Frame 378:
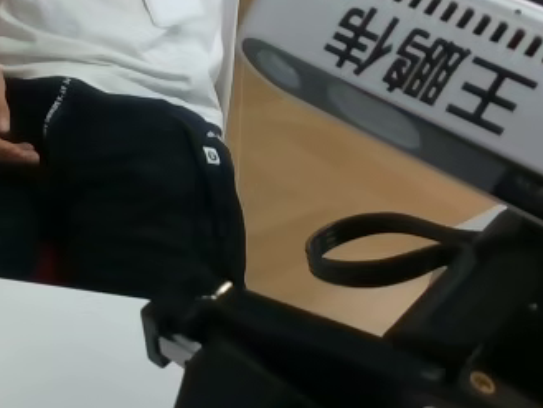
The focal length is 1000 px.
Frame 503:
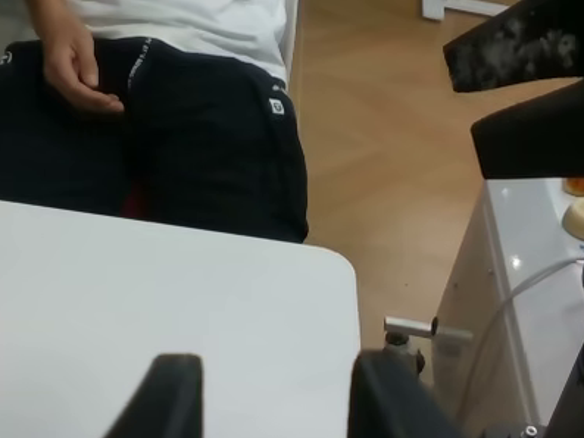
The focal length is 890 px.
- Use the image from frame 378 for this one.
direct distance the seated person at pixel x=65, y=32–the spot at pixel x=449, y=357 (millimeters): 961
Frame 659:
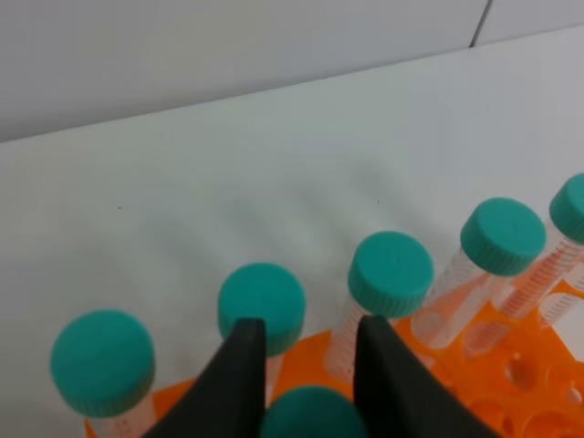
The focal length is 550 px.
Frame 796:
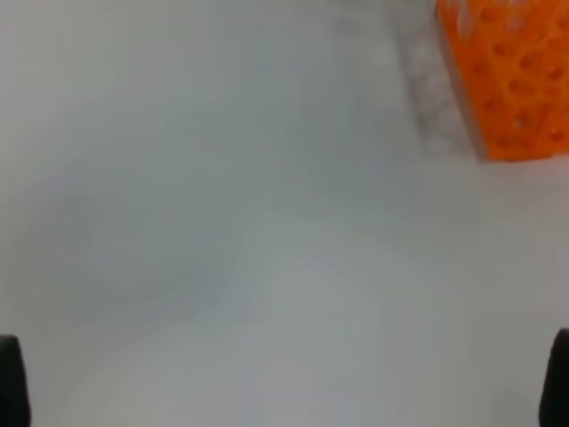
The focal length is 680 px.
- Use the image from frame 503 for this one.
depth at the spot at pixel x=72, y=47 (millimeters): 1031
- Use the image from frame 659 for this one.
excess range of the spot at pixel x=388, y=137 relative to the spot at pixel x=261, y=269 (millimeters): 213
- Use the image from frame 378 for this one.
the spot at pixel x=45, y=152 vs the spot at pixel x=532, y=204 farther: spot at pixel x=45, y=152
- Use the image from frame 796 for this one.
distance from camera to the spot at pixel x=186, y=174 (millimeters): 327
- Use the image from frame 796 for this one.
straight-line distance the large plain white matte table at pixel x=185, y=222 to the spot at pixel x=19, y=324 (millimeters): 82
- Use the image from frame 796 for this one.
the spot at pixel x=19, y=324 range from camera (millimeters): 285
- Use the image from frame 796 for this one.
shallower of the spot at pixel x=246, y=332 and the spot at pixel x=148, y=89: spot at pixel x=246, y=332
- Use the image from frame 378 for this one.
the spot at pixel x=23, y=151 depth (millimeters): 1009
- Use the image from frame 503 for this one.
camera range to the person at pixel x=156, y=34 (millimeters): 1080
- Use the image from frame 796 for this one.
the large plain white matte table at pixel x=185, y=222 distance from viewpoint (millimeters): 311
